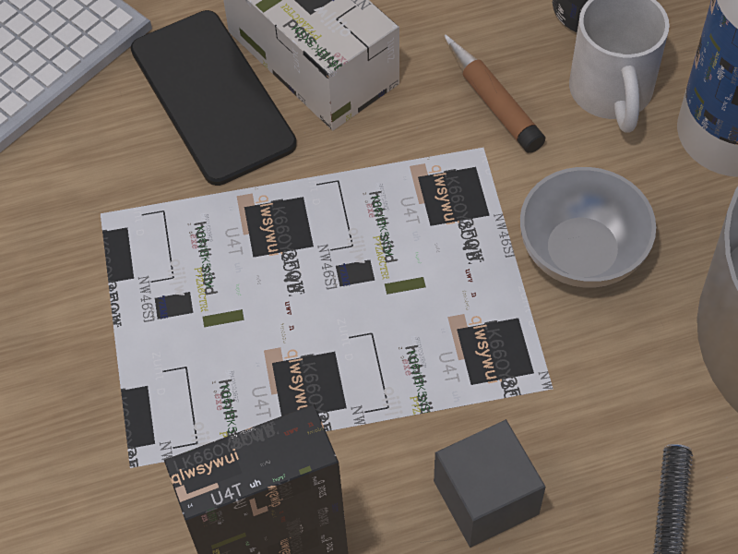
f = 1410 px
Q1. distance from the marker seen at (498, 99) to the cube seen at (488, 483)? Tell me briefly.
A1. 332mm or so.

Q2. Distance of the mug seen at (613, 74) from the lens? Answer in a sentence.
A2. The mug seen at (613, 74) sits about 1050mm away.

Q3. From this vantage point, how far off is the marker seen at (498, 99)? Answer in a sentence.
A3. I'd estimate 1087mm.

